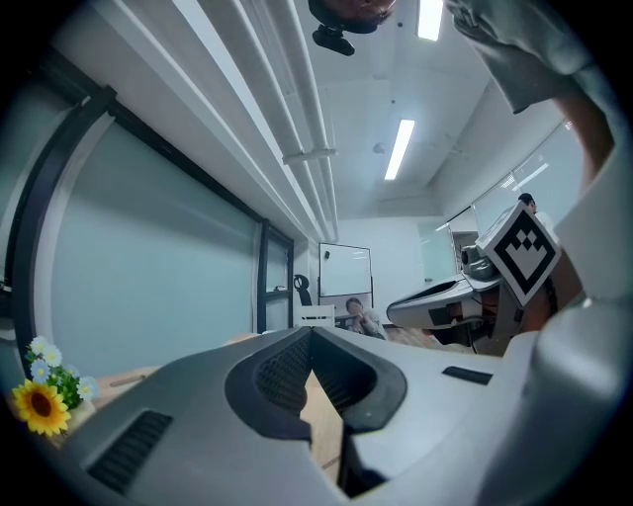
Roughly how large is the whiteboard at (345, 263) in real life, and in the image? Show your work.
Physical span ≈ 85.6 cm
Opposite edges: (345, 246), (345, 294)
Apparent span = 294 - 246 = 48 px
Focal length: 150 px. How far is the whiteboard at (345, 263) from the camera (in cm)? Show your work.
Distance from the camera = focal length * physical span / apparent span = 150 * 85.6 / 48 = 267.5 cm
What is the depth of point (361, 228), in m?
3.322
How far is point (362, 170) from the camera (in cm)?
265.2
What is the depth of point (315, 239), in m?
2.874
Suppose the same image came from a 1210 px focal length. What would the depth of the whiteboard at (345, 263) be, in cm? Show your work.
Distance from the camera = focal length * physical span / apparent span = 1210 * 85.6 / 48 = 2157.8 cm
